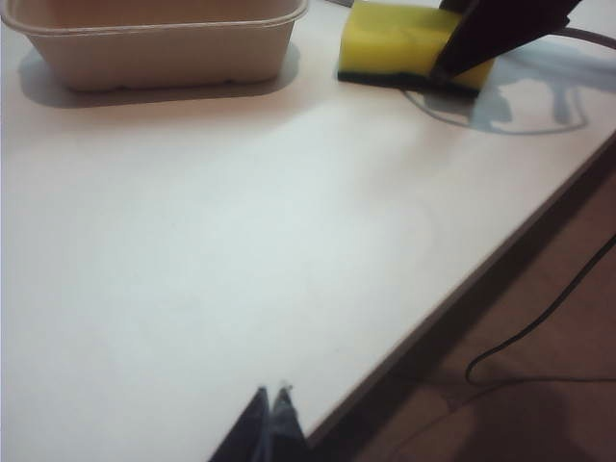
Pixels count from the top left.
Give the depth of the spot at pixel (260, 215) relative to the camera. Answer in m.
0.228m
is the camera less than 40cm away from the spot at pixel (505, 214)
Yes
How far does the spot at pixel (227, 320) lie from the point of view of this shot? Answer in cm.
18.6cm
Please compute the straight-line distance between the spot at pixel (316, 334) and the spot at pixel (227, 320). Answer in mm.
38mm
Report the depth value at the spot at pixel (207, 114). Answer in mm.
282mm
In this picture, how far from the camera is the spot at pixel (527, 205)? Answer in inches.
9.6in
